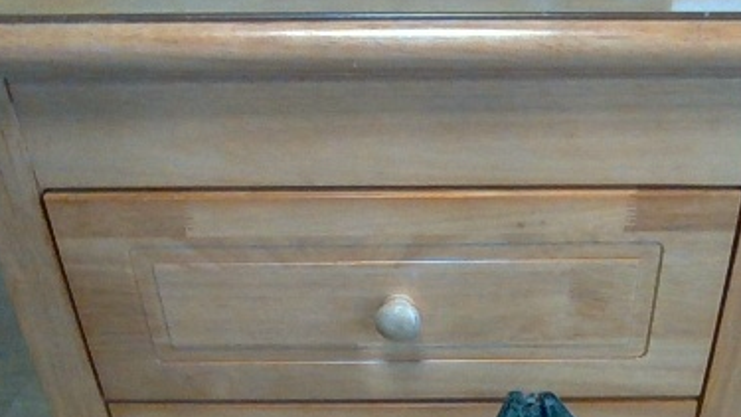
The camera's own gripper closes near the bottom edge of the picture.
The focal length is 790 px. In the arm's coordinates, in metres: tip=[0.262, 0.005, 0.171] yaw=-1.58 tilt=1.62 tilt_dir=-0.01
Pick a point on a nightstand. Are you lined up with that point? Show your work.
Nightstand: pixel (386, 48)
Spot straight below the gripper: below the image
Error right in the image ≈ -0.039 m
Error up in the image ≈ 0.281 m
Image right, in the arm's axes = (cos(yaw), sin(yaw)) = (cos(-1.58), sin(-1.58)) = (-0.009, -1.000)
Image up, in the arm's axes = (-sin(yaw), cos(yaw)) = (1.000, -0.009)
Move = error right × image right + error up × image up = -0.039 × (-0.009, -1.000) + 0.281 × (1.000, -0.009) = (0.281, 0.036) m
New position = tip + move = (0.262, 0.005) + (0.281, 0.036) = (0.543, 0.041) m
Distance to move = √(0.281² + 0.036²) = 0.283 m
Lined up (within 0.02 m)? 0.283 ≥ 0.02, so no
